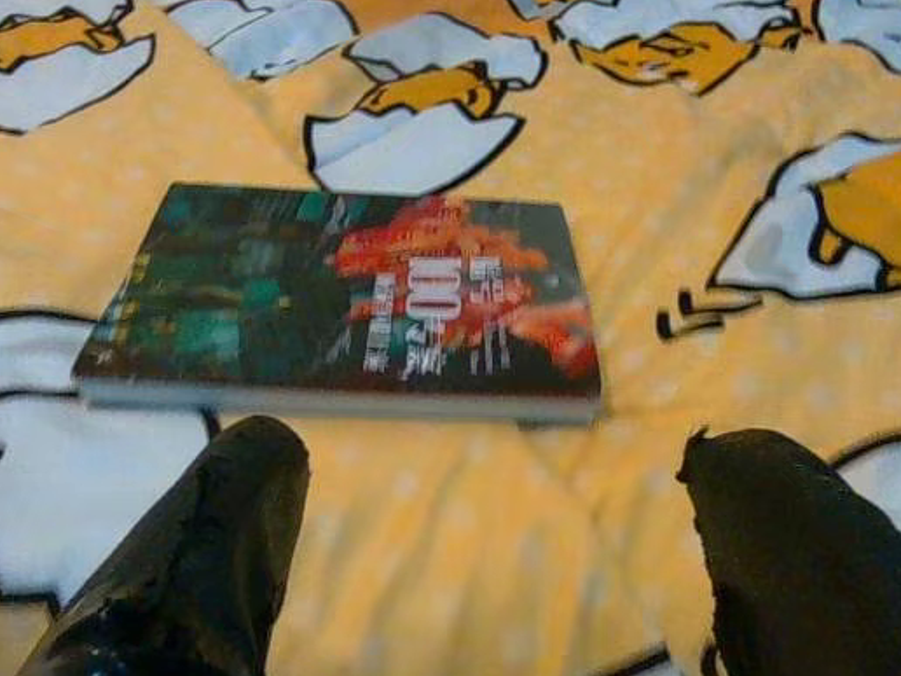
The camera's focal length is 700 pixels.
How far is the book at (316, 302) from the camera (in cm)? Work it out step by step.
Real span ≈ 19.5 cm
Edges: (117, 293), (588, 315)
Span in the image = √((588 - 117)² + (315 - 293)²) = 472 px
Depth = focal length · real span / span in the image = 700 · 19.5 / 472 = 28.9 cm
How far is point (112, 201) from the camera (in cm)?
33.9
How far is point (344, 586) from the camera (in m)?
0.221
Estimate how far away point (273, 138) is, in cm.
38.8
